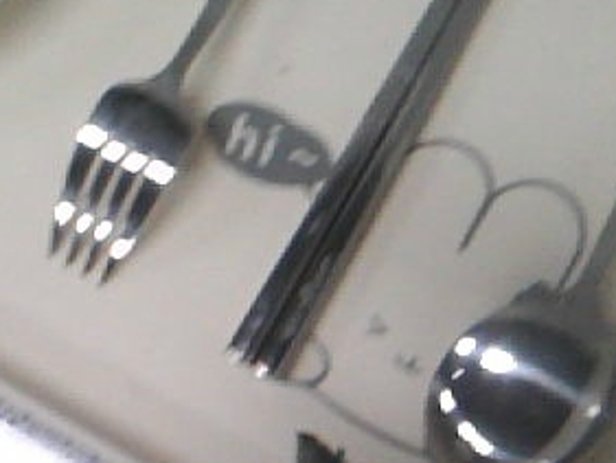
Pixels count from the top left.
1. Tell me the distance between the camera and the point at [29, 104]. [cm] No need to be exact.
26 centimetres
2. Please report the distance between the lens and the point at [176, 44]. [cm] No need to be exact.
26 centimetres
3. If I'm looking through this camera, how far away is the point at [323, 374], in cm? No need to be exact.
25 centimetres
